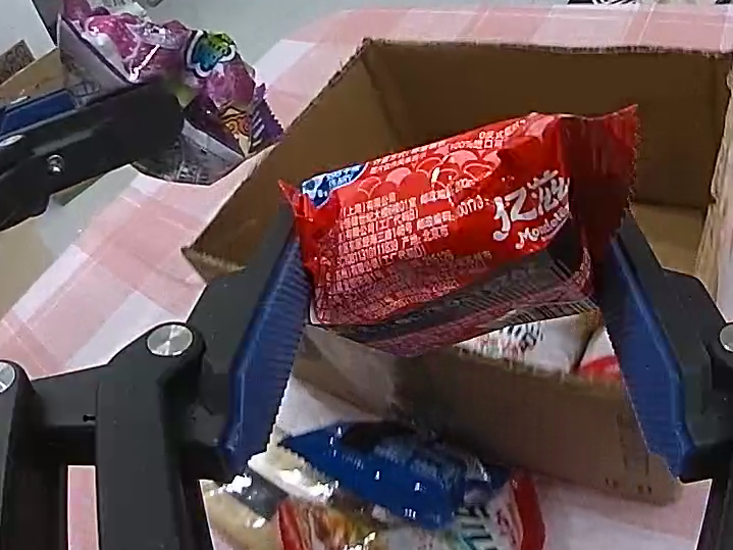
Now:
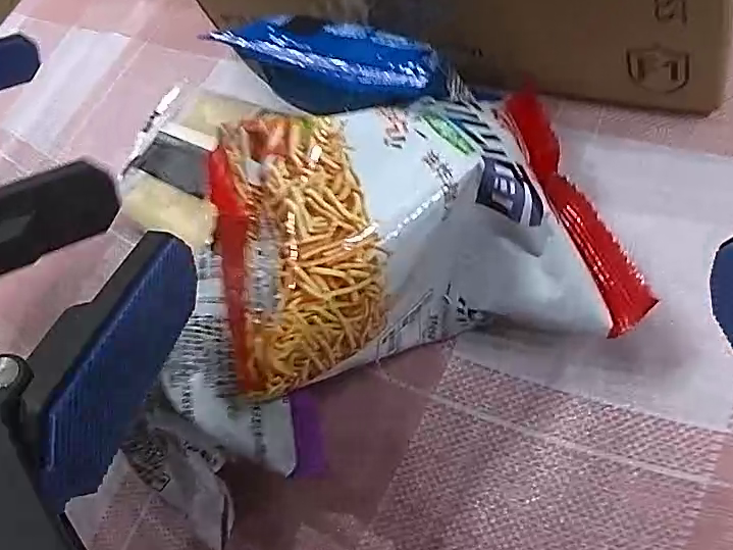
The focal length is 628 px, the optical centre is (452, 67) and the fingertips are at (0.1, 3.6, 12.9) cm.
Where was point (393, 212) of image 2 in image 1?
out of view
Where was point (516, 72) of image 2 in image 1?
[518, 464]
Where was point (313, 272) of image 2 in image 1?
out of view
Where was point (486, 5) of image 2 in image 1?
[499, 433]
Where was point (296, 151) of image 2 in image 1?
[352, 549]
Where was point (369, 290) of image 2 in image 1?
out of view
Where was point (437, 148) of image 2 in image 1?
out of view
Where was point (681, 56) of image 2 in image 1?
[646, 481]
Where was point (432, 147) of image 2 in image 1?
out of view
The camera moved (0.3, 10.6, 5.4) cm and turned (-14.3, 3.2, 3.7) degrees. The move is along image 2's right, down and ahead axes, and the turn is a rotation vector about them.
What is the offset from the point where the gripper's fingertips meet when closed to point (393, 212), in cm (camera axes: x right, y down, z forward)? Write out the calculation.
In image 1: out of view, so can't triangulate
Depth by eye ≈ 13.6 cm
Right of the camera = (x - centre x) * depth / focal length = (393 - 452) * 13.6 / 628 = -1.3 cm
Down from the camera = (y - centre y) * depth / focal length = (212 - 67) * 13.6 / 628 = 3.1 cm
Offset = (right, down, depth) - fingertips = (-1.3, 3.1, 13.6) - (0.1, 3.6, 12.9) = (-1.4, -0.5, 0.7) cm
Between the fingers? maybe
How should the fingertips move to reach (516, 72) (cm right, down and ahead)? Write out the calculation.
In image 1: (518, 464)
Lens distortion: too large to triangulate
Depth by eye ≈ 21.6 cm
Right of the camera = (x - centre x) * depth / focal length = (516 - 452) * 21.6 / 628 = 2.2 cm
Down from the camera = (y - centre y) * depth / focal length = (72 - 67) * 21.6 / 628 = 0.2 cm
Offset = (right, down, depth) - fingertips = (2.2, 0.2, 21.6) - (0.1, 3.6, 12.9) = (2.1, -3.4, 8.7) cm
Between the fingers? no
